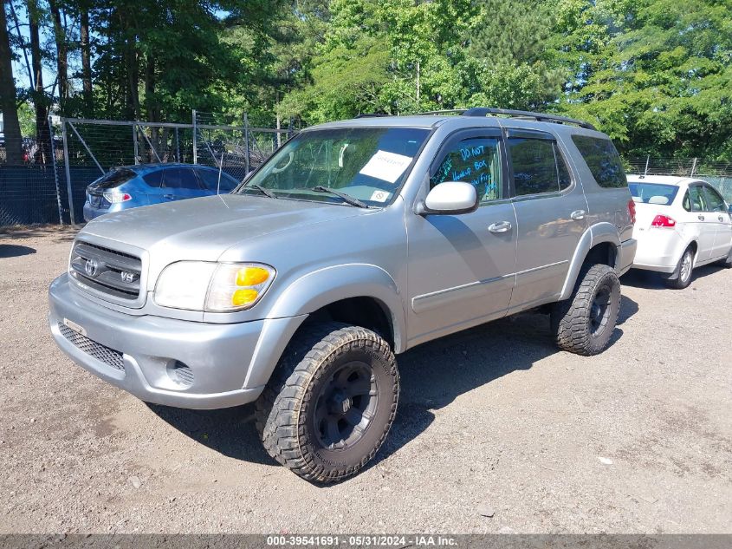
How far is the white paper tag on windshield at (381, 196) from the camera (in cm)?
363.5
